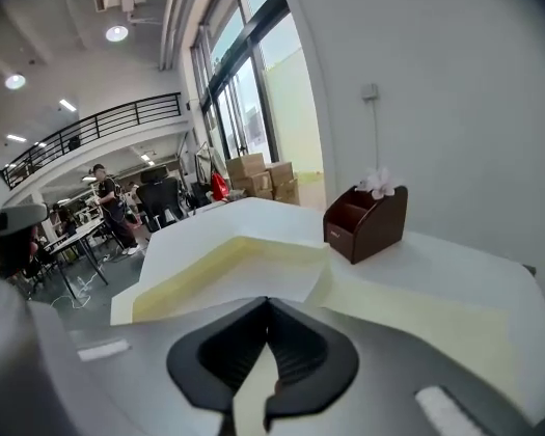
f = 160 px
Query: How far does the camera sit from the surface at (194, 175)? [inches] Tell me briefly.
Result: Seen from the camera, the surface at (194, 175) lies at a depth of 165.6 inches.
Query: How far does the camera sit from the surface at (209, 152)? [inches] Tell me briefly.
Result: Seen from the camera, the surface at (209, 152) lies at a depth of 116.4 inches.
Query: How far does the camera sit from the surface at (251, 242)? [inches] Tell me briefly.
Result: Seen from the camera, the surface at (251, 242) lies at a depth of 12.2 inches.
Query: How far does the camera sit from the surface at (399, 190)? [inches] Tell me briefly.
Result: Seen from the camera, the surface at (399, 190) lies at a depth of 9.7 inches.
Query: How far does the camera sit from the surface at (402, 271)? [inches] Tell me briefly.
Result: Seen from the camera, the surface at (402, 271) lies at a depth of 8.7 inches.
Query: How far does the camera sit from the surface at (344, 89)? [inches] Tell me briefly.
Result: Seen from the camera, the surface at (344, 89) lies at a depth of 28.6 inches.
